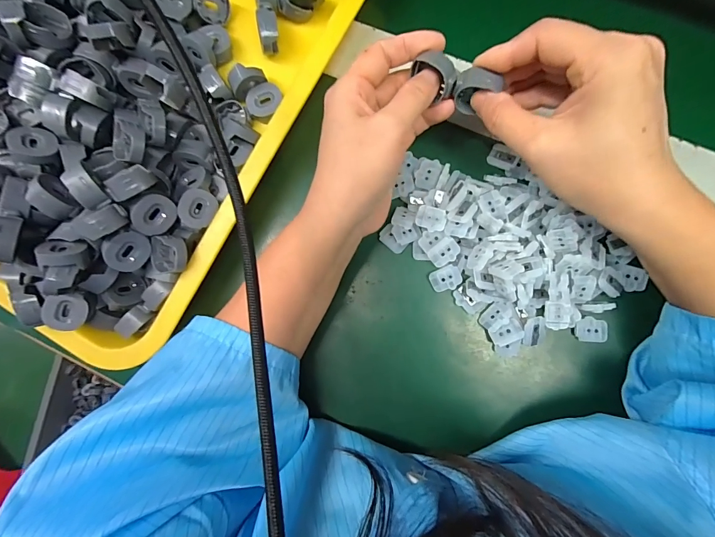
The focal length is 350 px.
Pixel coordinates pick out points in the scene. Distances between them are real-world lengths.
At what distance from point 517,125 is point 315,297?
0.15 metres

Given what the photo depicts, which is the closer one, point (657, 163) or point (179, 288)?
point (657, 163)

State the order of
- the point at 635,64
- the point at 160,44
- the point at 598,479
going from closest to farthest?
the point at 635,64 < the point at 598,479 < the point at 160,44

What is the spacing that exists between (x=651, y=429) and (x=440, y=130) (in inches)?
9.08

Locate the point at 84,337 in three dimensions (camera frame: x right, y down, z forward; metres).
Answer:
(-0.191, 0.048, 0.245)

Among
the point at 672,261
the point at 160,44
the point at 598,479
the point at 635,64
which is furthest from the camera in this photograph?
the point at 160,44

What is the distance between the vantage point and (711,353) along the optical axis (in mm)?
197

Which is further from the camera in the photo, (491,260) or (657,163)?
(491,260)

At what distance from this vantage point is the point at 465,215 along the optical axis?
0.805 ft

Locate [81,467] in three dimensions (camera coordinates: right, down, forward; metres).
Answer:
(-0.144, 0.104, 0.182)

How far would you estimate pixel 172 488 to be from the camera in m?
0.17

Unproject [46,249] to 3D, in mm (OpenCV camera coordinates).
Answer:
(-190, -12, 214)

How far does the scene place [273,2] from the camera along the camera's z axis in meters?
0.27

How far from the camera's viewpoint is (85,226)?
0.689ft

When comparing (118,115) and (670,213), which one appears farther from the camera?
(118,115)

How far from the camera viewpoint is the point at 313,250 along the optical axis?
199 millimetres

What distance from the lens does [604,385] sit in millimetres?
248

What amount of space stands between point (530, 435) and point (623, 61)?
0.22 meters

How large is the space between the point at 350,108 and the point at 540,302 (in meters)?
0.18

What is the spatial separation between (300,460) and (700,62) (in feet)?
1.35

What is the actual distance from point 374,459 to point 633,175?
0.21 meters

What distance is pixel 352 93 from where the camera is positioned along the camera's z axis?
0.664 feet

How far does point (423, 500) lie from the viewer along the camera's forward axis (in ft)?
0.59
